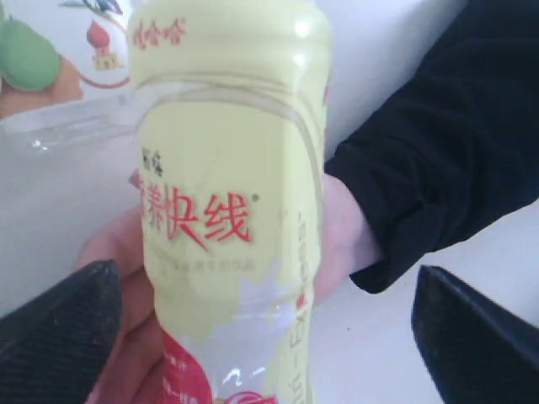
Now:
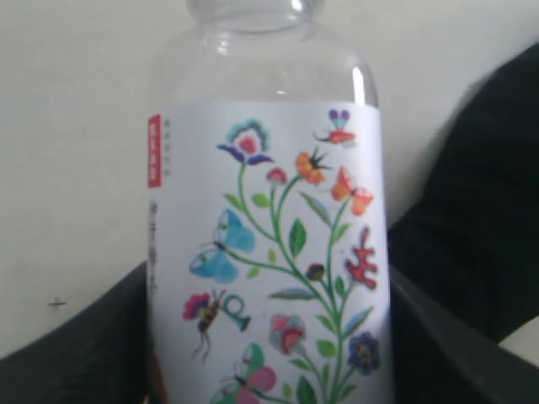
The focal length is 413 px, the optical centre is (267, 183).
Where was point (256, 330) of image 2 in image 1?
moved
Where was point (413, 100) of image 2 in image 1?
out of view
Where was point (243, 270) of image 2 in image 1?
moved
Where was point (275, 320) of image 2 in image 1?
moved
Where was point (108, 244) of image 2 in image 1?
[17, 167]
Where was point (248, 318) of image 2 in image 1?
moved
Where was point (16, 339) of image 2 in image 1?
out of view
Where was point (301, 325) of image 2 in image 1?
moved
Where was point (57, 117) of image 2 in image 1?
out of view
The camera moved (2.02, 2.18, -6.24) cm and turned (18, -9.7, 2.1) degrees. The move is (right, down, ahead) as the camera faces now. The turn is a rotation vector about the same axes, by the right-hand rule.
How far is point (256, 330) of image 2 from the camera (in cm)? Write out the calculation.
In image 1: it moved, so can't triangulate
Estimated depth: about 7.8 cm
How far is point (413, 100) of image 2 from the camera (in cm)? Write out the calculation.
In image 1: out of view, so can't triangulate
Estimated depth: about 39.5 cm
